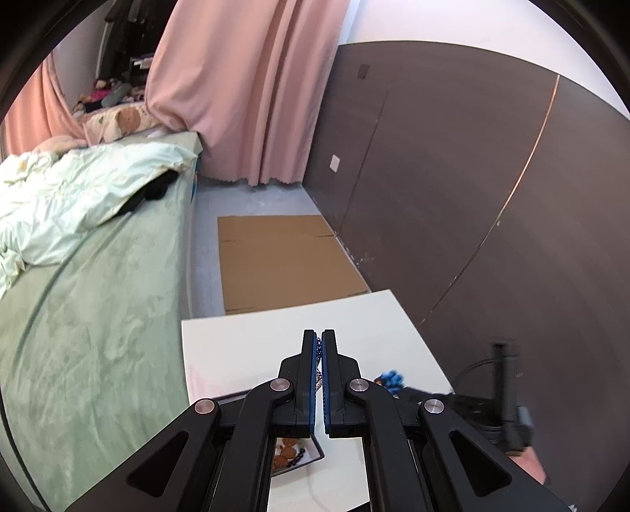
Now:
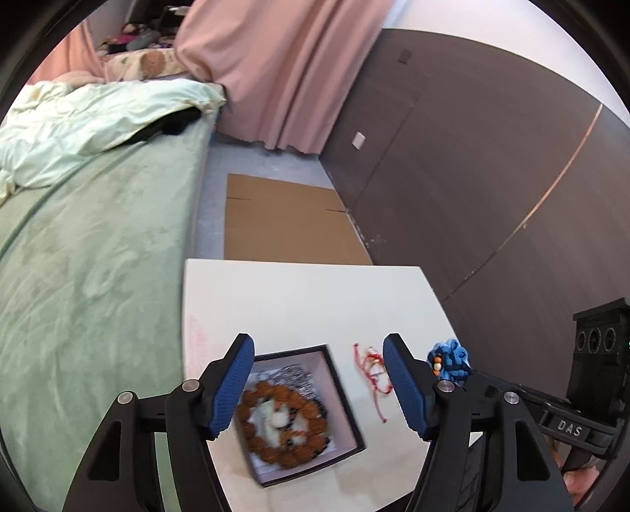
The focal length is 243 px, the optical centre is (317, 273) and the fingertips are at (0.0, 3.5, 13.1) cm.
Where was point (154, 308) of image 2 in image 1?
[162, 363]
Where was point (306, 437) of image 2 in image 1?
[281, 449]
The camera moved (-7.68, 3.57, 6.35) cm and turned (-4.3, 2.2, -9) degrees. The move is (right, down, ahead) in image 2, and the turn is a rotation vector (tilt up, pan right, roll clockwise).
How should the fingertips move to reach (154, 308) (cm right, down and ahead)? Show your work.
In image 1: (162, 363)
Lens distortion: too large to triangulate
Depth by eye ~ 24.3 cm
Right of the camera ~ -19.6 cm
Down from the camera ~ 4.1 cm
Offset = (right, down, depth) - fingertips = (-19.6, 4.1, 24.3) - (0.0, 3.5, 13.1) = (-19.6, 0.6, 11.2) cm
Between the fingers? no
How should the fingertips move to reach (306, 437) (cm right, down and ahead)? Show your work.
In image 1: (281, 449)
Lens distortion: too large to triangulate
Depth by eye ~ 19.7 cm
Right of the camera ~ -1.0 cm
Down from the camera ~ 15.8 cm
Offset = (right, down, depth) - fingertips = (-1.0, 15.8, 19.7) - (0.0, 3.5, 13.1) = (-1.0, 12.3, 6.6) cm
Between the fingers? no
